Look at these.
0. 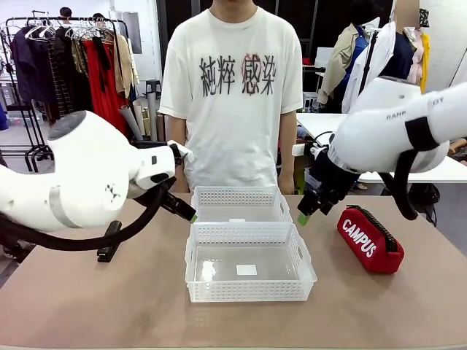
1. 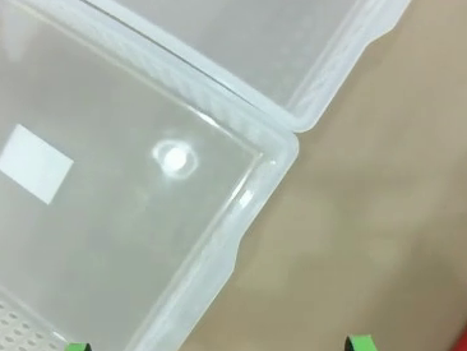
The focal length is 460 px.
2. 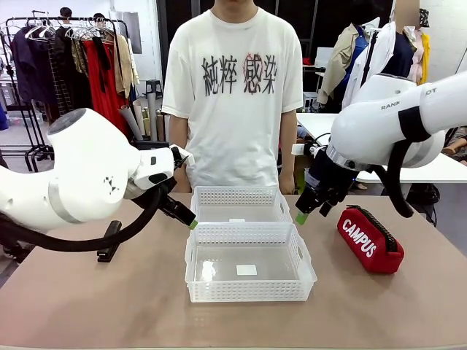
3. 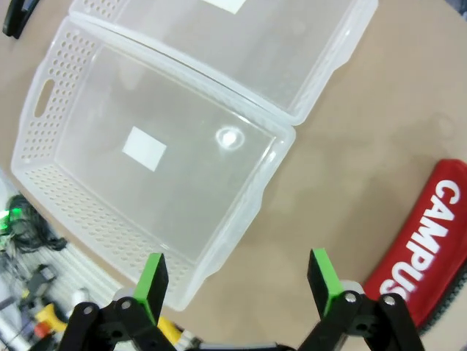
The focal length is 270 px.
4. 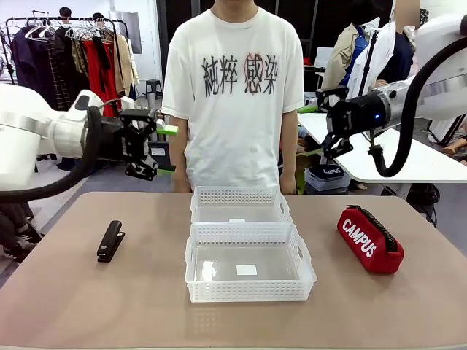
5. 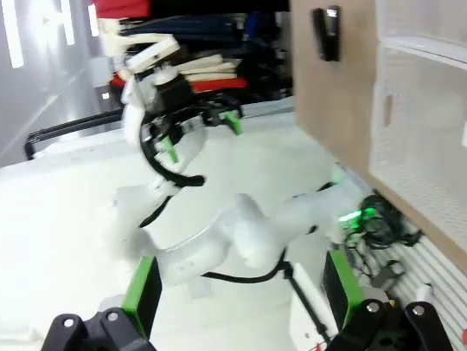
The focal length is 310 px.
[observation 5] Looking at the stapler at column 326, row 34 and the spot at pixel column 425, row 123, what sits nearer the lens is the spot at pixel column 425, row 123.
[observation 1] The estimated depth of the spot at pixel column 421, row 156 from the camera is 28 cm.
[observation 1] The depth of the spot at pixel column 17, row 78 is 29 cm.
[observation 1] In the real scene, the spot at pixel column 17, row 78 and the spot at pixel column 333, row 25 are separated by 21 cm, point to point.
